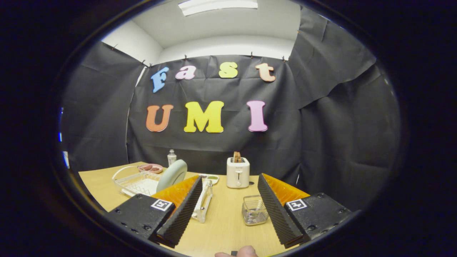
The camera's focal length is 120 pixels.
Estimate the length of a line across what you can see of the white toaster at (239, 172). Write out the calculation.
Physical span ≈ 12.0 cm
Edges: (226, 172), (249, 172)
Span in the image = 249 − 226 = 23 px
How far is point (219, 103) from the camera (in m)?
0.982
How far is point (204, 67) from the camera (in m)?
1.013
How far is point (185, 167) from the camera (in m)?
0.397
